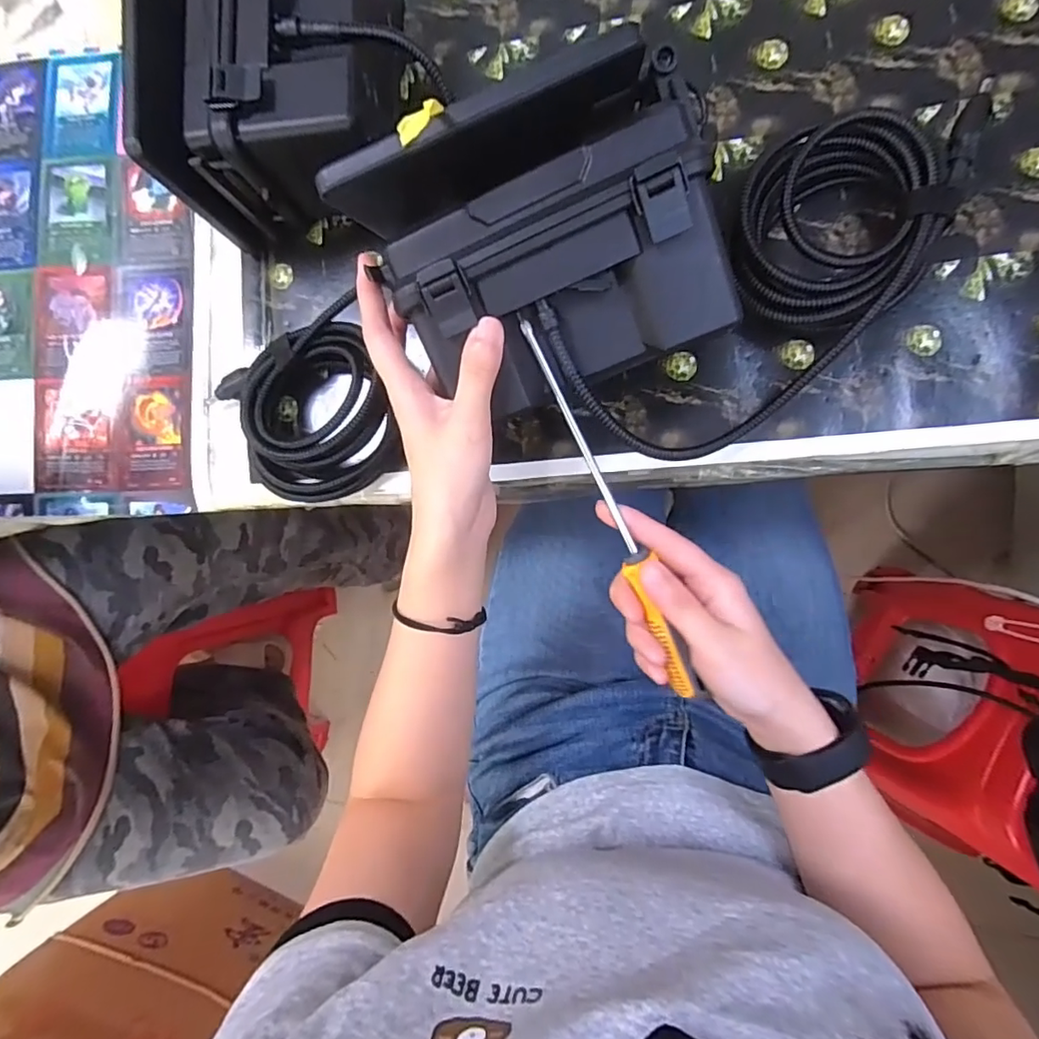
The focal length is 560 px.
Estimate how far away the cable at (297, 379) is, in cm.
39.1
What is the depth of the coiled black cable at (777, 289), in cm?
34.2
